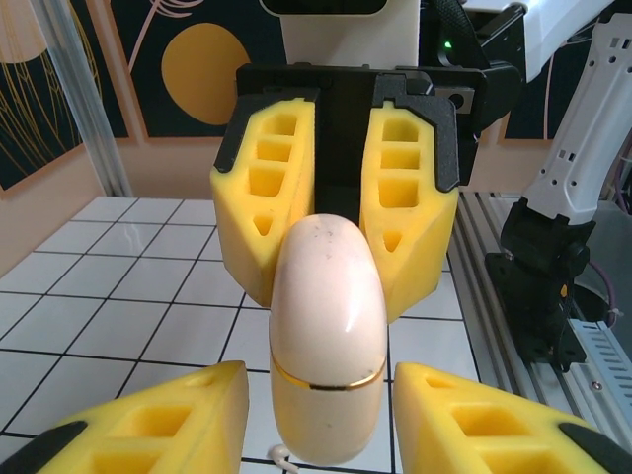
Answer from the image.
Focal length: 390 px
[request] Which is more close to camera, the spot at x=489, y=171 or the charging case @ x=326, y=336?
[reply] The charging case @ x=326, y=336
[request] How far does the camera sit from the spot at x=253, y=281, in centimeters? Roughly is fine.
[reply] 10 centimeters
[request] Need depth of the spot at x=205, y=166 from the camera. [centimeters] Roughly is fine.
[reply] 83 centimeters
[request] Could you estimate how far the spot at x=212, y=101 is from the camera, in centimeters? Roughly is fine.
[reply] 75 centimeters
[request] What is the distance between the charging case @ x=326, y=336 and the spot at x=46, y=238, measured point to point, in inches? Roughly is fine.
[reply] 31 inches
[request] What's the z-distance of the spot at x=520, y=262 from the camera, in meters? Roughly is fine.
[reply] 0.48 meters
